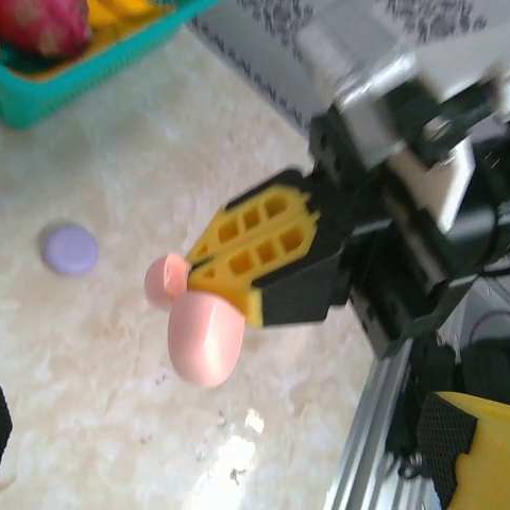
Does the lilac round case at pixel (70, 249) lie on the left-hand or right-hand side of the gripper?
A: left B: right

A

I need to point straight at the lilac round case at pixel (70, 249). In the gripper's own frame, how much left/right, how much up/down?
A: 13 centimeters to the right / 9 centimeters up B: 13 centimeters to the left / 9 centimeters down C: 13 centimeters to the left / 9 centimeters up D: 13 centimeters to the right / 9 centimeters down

B

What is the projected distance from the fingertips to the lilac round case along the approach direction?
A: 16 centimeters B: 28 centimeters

B

